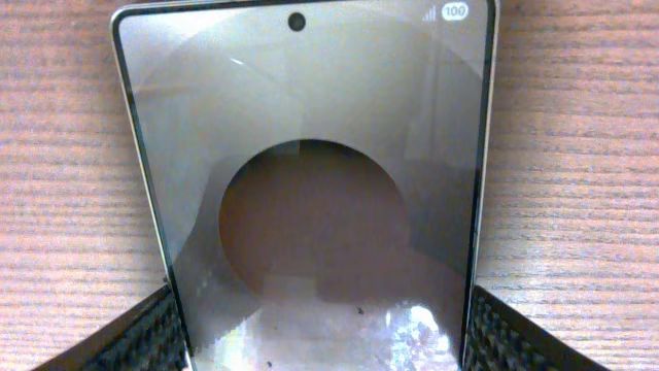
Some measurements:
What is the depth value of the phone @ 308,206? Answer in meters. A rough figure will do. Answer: 0.08 meters.
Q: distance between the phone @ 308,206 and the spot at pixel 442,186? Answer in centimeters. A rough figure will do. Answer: 3 centimeters.
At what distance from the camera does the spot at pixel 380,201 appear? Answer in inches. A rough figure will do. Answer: 3 inches.
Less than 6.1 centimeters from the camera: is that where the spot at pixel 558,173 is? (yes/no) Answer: No.
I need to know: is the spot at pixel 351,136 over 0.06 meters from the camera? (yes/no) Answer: Yes.
